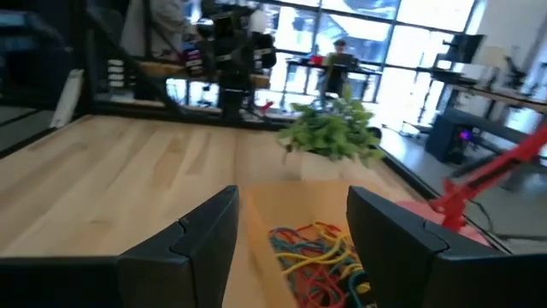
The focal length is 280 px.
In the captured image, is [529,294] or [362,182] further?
[362,182]

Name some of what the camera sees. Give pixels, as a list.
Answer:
- rubber bands [312,248]

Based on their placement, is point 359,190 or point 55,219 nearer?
point 359,190

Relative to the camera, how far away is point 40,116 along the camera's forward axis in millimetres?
622

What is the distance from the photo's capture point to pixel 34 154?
0.47 m

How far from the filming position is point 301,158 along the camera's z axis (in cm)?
47.8

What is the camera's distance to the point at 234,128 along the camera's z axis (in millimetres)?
739

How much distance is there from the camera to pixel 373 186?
1.331 feet

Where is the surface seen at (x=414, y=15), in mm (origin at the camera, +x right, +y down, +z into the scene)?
(2189, -2089, 4227)

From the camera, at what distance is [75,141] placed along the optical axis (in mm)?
537

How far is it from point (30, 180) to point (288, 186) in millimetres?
369

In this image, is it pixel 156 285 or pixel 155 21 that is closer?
pixel 156 285

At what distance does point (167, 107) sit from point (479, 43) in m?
4.10

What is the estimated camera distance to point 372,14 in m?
4.21

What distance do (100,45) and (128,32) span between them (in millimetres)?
1055

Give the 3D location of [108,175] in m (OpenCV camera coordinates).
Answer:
(-0.258, 0.037, 0.439)

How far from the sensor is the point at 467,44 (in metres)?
3.54
